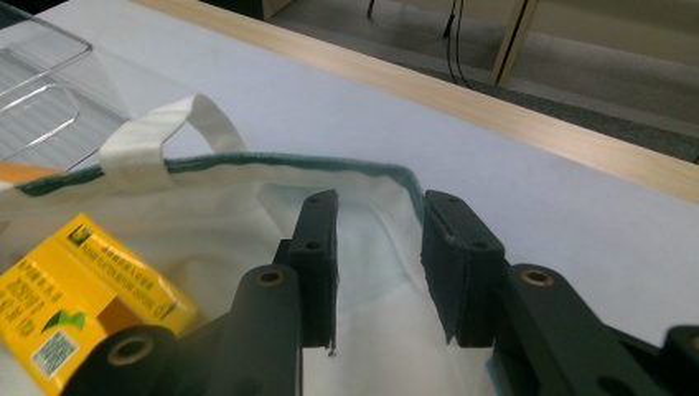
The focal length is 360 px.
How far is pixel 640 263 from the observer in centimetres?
23.3

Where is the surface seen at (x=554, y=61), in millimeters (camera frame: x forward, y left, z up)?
(1623, -945, 626)

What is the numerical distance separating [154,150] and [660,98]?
1.934 meters

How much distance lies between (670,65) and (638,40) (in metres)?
0.606

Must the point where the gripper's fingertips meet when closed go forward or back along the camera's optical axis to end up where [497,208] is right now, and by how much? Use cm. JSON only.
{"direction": "forward", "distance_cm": 14.9}

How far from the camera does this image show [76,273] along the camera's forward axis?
11.3 cm

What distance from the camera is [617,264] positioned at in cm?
23.2

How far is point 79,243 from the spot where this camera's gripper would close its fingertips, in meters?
0.099

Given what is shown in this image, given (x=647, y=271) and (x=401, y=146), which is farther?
(x=401, y=146)

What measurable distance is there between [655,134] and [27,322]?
1.784 m

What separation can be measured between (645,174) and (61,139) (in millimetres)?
512

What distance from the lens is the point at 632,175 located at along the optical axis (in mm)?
304

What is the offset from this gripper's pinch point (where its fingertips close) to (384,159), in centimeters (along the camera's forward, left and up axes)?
(18.3, -2.1, 4.1)

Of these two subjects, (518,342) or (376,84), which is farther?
(376,84)

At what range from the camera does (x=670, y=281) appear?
0.224 metres

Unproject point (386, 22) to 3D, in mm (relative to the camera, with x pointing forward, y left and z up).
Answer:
(1859, -202, 920)

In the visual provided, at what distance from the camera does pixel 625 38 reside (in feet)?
3.955

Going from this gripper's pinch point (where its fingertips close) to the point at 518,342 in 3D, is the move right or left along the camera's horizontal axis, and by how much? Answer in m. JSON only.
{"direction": "right", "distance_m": 0.022}

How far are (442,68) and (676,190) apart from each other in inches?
56.74

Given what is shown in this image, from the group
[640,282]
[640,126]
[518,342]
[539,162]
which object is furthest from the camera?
[640,126]

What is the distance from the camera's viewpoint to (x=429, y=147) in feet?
0.990

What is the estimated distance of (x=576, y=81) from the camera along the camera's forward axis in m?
1.535

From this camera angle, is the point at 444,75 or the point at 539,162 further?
the point at 444,75

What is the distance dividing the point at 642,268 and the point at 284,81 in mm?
333

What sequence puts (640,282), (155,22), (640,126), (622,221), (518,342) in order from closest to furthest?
(518,342) < (640,282) < (622,221) < (155,22) < (640,126)

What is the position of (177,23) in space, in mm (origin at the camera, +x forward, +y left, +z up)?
(446, 214, 219)

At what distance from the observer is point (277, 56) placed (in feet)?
1.298
